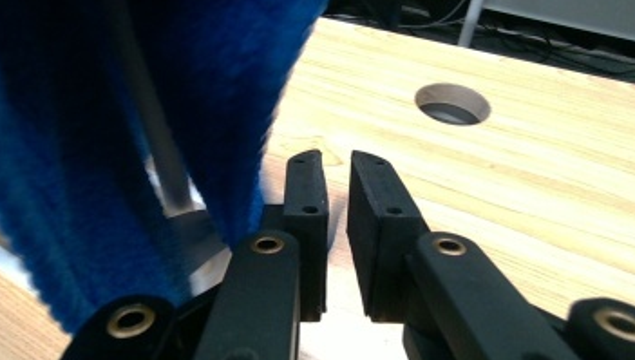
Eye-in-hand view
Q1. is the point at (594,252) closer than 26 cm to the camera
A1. yep

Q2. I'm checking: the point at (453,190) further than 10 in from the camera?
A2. nope

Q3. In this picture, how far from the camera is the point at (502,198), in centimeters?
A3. about 20.8 cm

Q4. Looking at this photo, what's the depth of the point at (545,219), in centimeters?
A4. about 19.9 cm

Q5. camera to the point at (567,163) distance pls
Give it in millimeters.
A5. about 228 mm

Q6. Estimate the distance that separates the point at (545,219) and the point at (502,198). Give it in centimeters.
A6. about 2.2 cm

